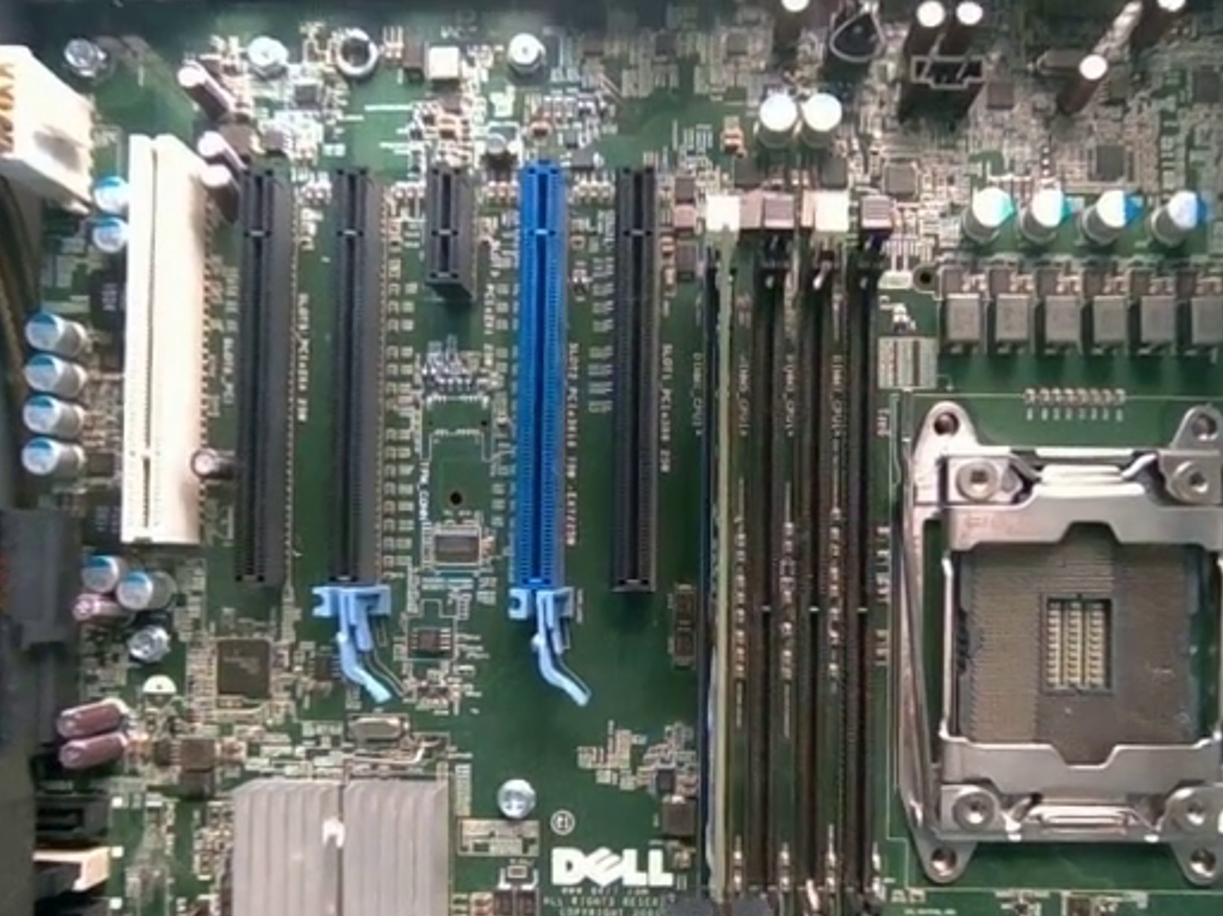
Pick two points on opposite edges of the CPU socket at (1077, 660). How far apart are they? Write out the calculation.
Actual size ≈ 8.4 cm
Edge pixels: (1077, 449), (1077, 840)
Size in pixels = 840 - 449 = 391 px
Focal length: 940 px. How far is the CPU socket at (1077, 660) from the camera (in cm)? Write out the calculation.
Depth = focal length * actual size / size in pixels = 940 * 8.4 / 391 = 20.2 cm
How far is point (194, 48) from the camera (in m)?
0.211
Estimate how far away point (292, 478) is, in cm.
20.9
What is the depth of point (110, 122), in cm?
21.1
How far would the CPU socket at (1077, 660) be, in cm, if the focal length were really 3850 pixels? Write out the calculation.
Depth = focal length * actual size / size in pixels = 3850 * 8.4 / 391 = 82.7 cm
